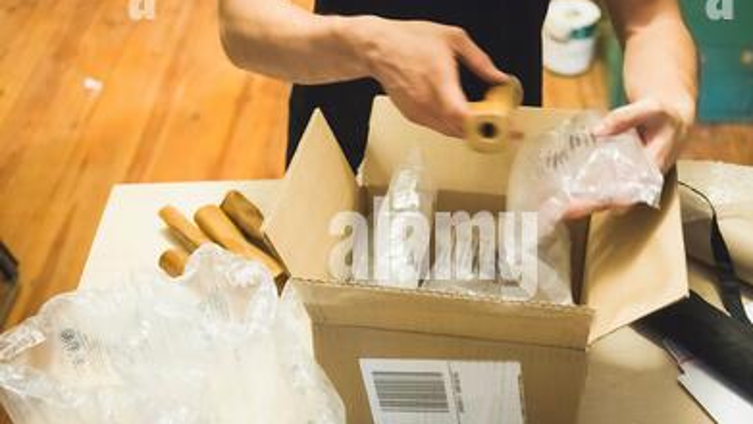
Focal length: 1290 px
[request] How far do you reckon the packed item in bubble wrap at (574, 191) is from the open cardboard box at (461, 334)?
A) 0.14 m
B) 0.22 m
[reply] B
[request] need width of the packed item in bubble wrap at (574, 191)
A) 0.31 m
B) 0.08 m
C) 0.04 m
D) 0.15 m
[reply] D
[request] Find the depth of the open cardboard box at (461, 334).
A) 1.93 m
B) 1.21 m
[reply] B
